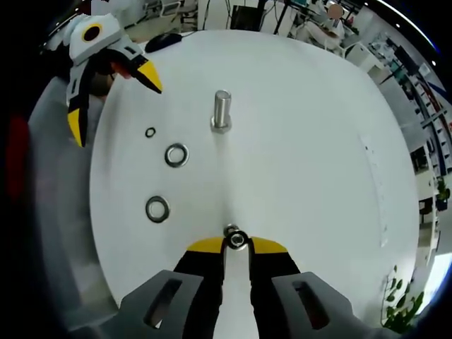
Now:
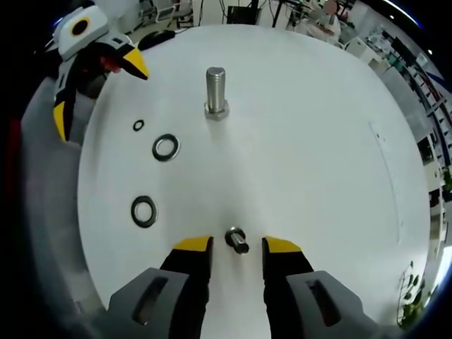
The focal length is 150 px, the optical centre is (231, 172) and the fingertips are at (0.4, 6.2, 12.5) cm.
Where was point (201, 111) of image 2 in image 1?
[207, 124]
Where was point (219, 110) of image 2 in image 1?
[224, 125]
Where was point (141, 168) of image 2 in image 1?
[153, 172]
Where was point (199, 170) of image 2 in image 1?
[205, 176]
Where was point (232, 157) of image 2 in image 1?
[232, 167]
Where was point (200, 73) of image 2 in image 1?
[206, 83]
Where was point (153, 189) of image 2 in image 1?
[165, 190]
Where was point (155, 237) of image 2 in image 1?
[167, 231]
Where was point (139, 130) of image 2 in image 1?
[151, 137]
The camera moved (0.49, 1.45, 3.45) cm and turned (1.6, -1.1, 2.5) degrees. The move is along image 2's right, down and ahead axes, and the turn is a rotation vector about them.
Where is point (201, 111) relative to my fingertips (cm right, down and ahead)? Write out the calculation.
Match in image 1: (207, 124)
Lens distortion: small
Without the rotation = (207, 124) rotated by (-1.6, 1.1, -2.5) degrees = (208, 130)
Disparity in y = 130 - 111 = 19 px
Pixels from centre = 130 - 172 = -42 px
Depth = (focal length * move down - pixels from centre * move ahead) / disparity = (150 * 1.45 - (-42) * 3.45) / 19 = (217.5 - (-144.9)) / 19 = 362.4 / 19 = 19.1 cm
Right of the camera: about -4.1 cm
Down from the camera: about -8.3 cm
From the fingertips = (right, down, depth) - fingertips = (-4.1, -8.3, 19.1) - (0.4, 6.2, 12.5) = (-4.5, -14.5, 6.6) cm
Between the fingers? no
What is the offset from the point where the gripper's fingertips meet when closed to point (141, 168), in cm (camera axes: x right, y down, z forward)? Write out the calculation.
Match in image 1: (153, 172)
Lens distortion: too large to triangulate
Estimated depth: about 15.5 cm
Right of the camera: about -10.7 cm
Down from the camera: about -0.5 cm
From the fingertips = (right, down, depth) - fingertips = (-10.7, -0.5, 15.5) - (0.4, 6.2, 12.5) = (-11.1, -6.7, 3.0) cm
Between the fingers? no
